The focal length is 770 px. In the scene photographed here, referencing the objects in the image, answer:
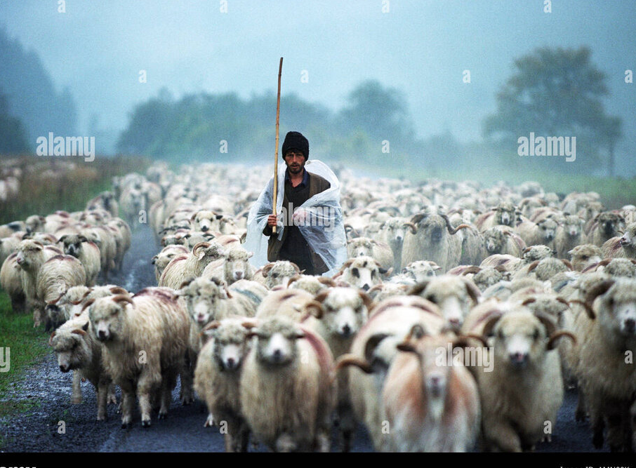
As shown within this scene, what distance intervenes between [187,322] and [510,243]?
6594mm

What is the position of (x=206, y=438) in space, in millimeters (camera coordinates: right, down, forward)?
(-962, 1766, 6606)

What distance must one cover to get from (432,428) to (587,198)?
1600cm

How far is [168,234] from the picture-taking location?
1382 cm

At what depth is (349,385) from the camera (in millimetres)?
5629

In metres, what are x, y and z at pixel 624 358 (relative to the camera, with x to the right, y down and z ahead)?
(2.33, 0.95, 5.87)

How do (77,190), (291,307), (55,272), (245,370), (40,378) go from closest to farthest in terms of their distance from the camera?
(245,370), (291,307), (40,378), (55,272), (77,190)

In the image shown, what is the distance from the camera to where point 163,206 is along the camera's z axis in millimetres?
21691

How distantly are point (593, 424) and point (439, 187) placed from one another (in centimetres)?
2155

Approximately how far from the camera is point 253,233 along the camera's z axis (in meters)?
9.41

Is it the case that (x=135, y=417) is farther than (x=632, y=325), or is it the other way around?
(x=135, y=417)

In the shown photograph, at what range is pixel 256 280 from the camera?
8.99 metres

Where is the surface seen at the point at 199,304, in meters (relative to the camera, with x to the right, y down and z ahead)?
(-1.08, 0.64, 7.00)

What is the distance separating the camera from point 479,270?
874 cm

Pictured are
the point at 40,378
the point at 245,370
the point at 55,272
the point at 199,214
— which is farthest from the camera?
the point at 199,214

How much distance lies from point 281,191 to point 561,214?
7629mm

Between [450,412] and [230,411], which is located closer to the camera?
[450,412]

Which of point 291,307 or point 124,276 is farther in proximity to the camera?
point 124,276

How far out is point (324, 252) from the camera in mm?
9172

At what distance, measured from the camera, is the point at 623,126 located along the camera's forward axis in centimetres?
4550

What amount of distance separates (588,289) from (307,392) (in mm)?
3016

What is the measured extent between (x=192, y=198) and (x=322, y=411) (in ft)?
58.9

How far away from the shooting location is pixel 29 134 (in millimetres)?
51517
